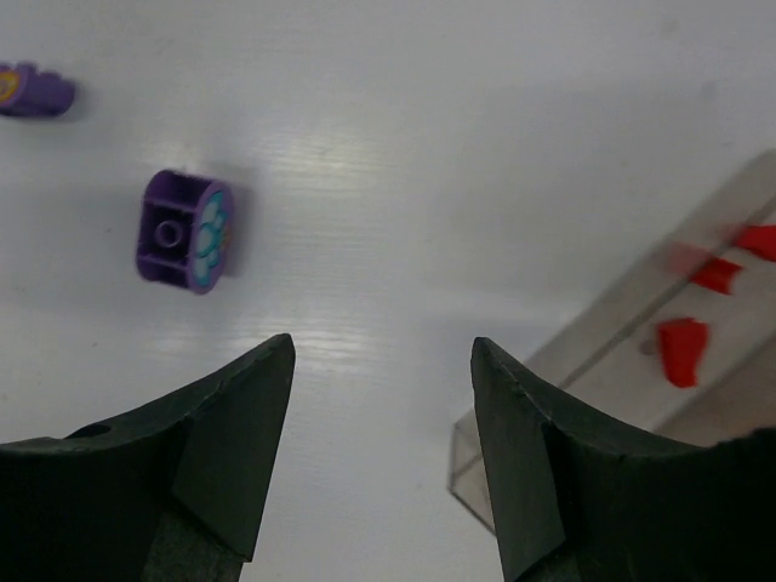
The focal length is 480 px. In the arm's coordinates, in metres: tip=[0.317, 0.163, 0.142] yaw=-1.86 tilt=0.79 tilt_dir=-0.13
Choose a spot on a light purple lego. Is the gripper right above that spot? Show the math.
Light purple lego: at (187, 218)
Going straight down, the gripper lands at: (426, 298)
Gap right in the image ≈ -0.123 m
Gap up in the image ≈ 0.045 m
Image right, in the arm's axes = (cos(yaw), sin(yaw)) = (cos(-1.86), sin(-1.86)) = (-0.285, -0.958)
Image up, in the arm's axes = (-sin(yaw), cos(yaw)) = (0.958, -0.285)
Move = gap right · image right + gap up · image up = -0.123 · (-0.285, -0.958) + 0.045 · (0.958, -0.285) = (0.078, 0.105) m
Goal = tip + move = (0.317, 0.163) + (0.078, 0.105) = (0.395, 0.268) m
Length of the move = √(0.078² + 0.105²) = 0.131 m
Lined up (within 0.02 m)? 0.131 ≥ 0.02, so no
